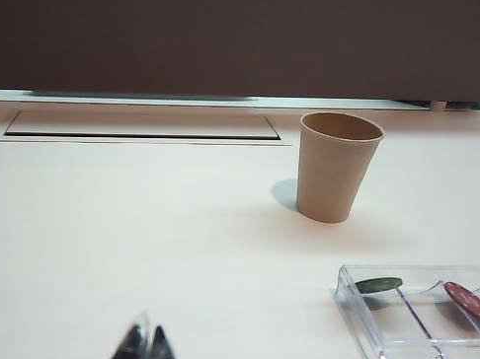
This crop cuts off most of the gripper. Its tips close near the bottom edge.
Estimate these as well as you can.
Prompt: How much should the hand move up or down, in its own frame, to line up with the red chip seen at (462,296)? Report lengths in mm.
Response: 171 mm down

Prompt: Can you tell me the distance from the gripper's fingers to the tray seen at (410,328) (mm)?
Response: ~285 mm

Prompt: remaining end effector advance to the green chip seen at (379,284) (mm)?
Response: ~181 mm

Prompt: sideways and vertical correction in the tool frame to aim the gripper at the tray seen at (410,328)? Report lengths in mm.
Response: 162 mm to the right, then 174 mm down

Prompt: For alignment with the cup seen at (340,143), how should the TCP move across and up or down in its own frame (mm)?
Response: 135 mm to the right, then 90 mm down

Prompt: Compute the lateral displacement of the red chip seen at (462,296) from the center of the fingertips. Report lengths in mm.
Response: 213 mm to the right

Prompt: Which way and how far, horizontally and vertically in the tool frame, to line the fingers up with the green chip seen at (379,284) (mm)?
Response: 146 mm to the right, then 155 mm down

